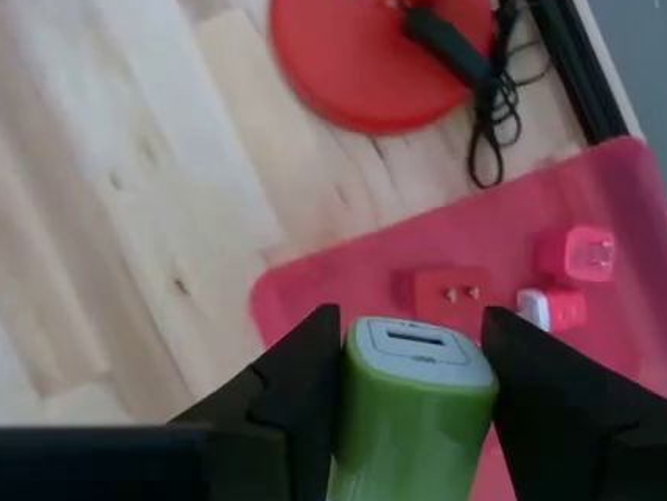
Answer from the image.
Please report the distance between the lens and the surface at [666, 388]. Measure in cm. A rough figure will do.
34
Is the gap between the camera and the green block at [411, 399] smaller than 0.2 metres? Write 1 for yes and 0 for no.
1
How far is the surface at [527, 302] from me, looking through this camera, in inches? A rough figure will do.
13
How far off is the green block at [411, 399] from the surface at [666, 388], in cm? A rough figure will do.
35
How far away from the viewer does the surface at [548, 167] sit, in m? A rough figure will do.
0.34
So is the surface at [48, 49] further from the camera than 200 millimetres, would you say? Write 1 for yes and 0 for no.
1
